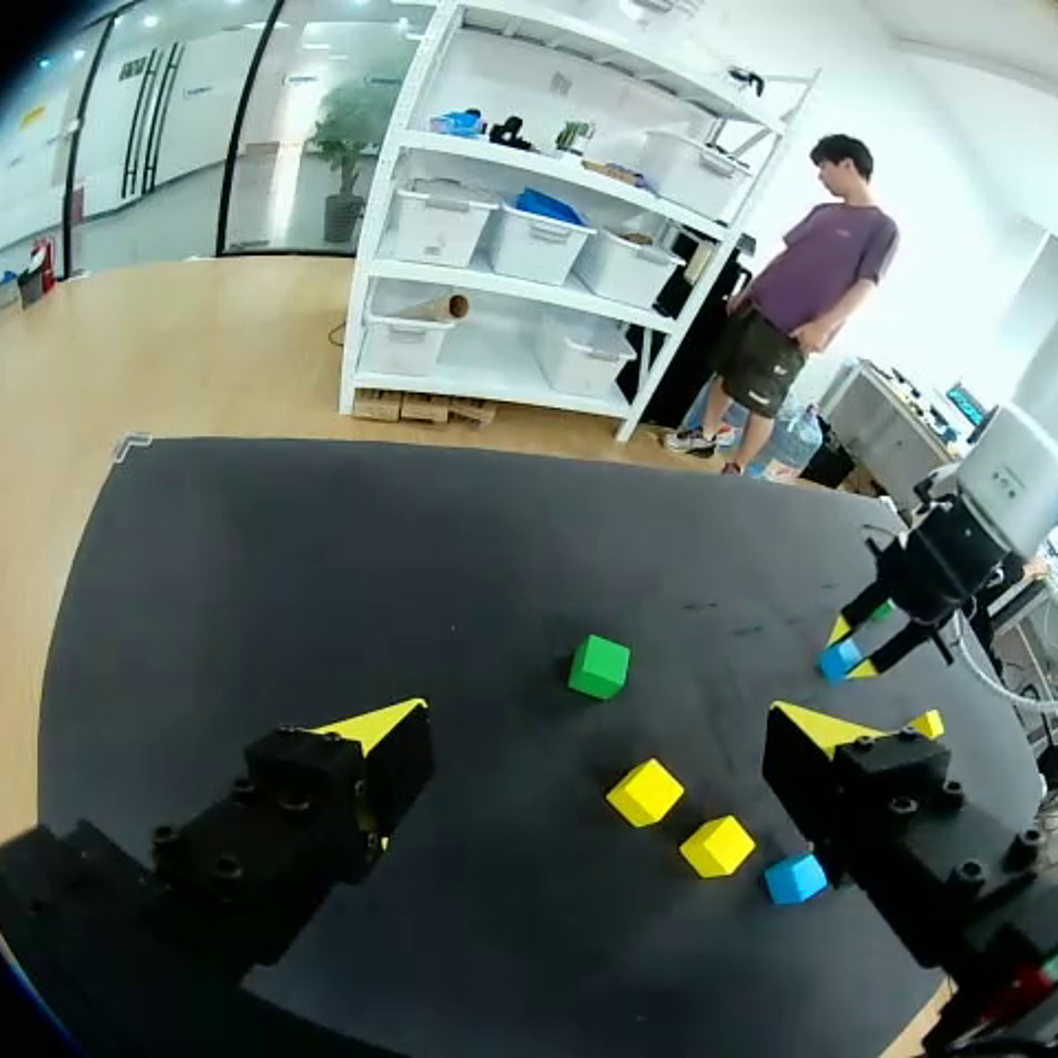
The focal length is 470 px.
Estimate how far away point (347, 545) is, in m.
0.30
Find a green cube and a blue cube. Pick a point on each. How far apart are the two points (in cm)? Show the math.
Green cube: pixel (602, 662), depth ≈ 29.6 cm
Blue cube: pixel (792, 880), depth ≈ 23.0 cm
Gap in the image plane ≈ 19.8 cm
Depth gap = 29.6 − 23.0 = 6.6 cm
Distance = √(gap in the image plane² + depth gap²) = √(19.8² + 6.6²) = 20.9 cm
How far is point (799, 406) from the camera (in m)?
1.95
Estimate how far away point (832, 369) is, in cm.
241.1
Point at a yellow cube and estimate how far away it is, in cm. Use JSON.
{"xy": [646, 792], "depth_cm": 24.5}
